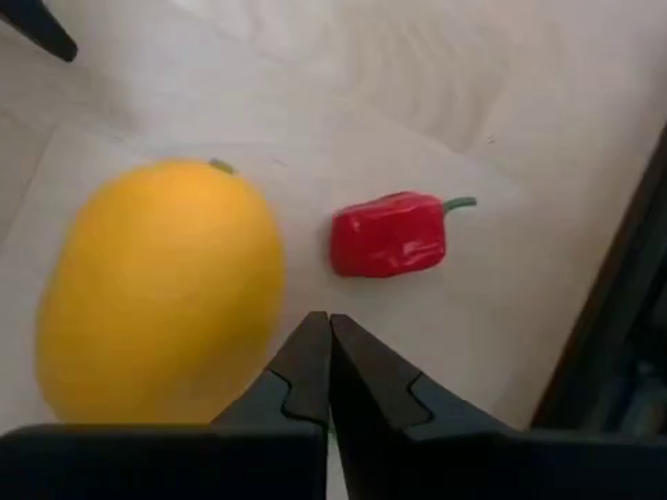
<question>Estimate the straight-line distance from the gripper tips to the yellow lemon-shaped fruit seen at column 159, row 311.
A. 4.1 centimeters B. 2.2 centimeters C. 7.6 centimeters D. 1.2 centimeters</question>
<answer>A</answer>
